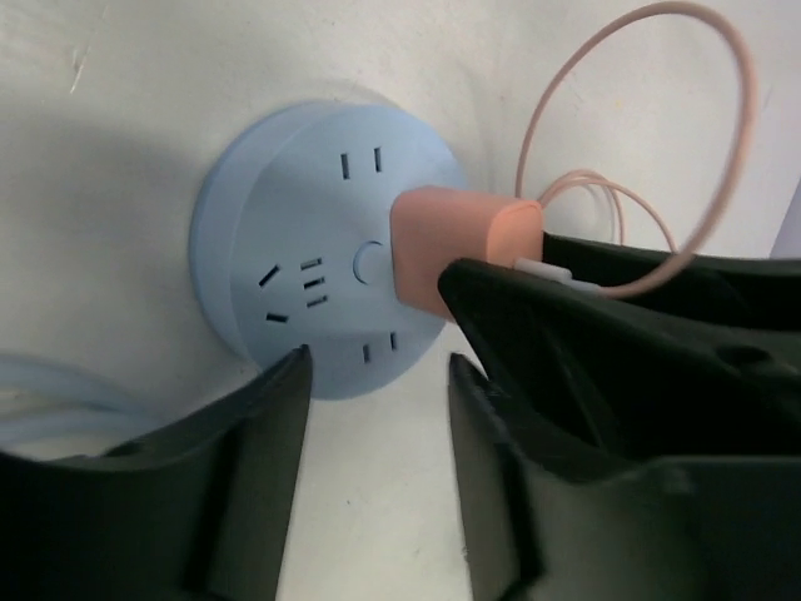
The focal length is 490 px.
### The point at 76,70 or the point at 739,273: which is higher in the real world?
The one that's higher is the point at 739,273.

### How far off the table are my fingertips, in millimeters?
The fingertips are 52 millimeters off the table.

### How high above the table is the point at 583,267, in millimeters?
Relative to the table, the height of the point at 583,267 is 83 millimeters.

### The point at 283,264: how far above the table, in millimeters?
Relative to the table, the height of the point at 283,264 is 26 millimeters.

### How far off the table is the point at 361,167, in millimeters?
The point at 361,167 is 27 millimeters above the table.

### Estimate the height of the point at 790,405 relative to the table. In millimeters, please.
The point at 790,405 is 146 millimeters above the table.

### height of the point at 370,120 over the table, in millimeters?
The point at 370,120 is 25 millimeters above the table.

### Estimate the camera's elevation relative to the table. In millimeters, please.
The camera is 157 millimeters above the table.

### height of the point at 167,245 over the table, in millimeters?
Relative to the table, the height of the point at 167,245 is 0 millimeters.

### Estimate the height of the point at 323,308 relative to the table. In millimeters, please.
The point at 323,308 is 28 millimeters above the table.

